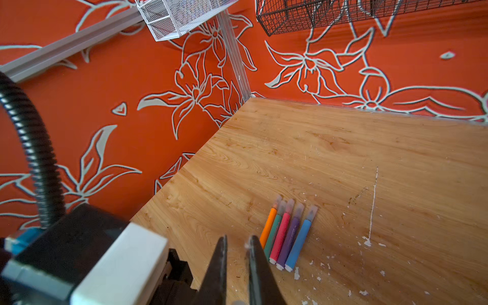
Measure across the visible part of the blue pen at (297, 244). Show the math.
True size ≈ 13.4 cm
Endpoints: (287, 270), (313, 205)
Size in the image = √((313 − 287)² + (270 − 205)²) = 70 px
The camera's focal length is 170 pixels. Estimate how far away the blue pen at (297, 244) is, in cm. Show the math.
Depth = focal length × true size / size in the image = 170 × 13.4 / 70 = 32.5 cm
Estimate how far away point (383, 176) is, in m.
0.38
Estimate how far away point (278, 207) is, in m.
0.40
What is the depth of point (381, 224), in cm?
32.4
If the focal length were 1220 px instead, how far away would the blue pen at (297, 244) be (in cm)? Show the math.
Depth = focal length × true size / size in the image = 1220 × 13.4 / 70 = 233.5 cm
